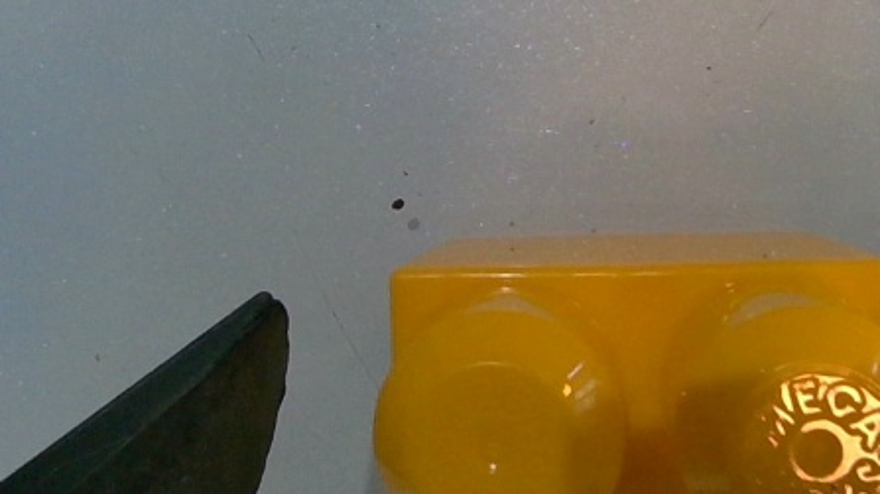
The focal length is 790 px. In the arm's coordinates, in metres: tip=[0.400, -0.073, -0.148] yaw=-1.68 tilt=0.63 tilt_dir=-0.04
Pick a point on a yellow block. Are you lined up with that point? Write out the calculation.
Yellow block: pixel (640, 392)
Spot straight below the gripper: (602, 327)
Gap right in the picture ≈ 0.004 m
Gap up in the picture ≈ -0.007 m
Picture right, in the arm's axes = (cos(yaw), sin(yaw)) = (cos(-1.68), sin(-1.68)) = (-0.109, -0.994)
Picture up, in the arm's axes = (-sin(yaw), cos(yaw)) = (0.994, -0.109)
Move = gap right × picture right + gap up × picture up = 0.004 × (-0.109, -0.994) + (-0.007) × (0.994, -0.109) = (-0.007, -0.003) m
Goal = tip + move = (0.400, -0.073) + (-0.007, -0.003) = (0.393, -0.076) m
Distance to move = √((-0.007)² + (-0.003)²) = 0.008 m
Lined up (within 0.02 m)? 0.008 < 0.02, so yes
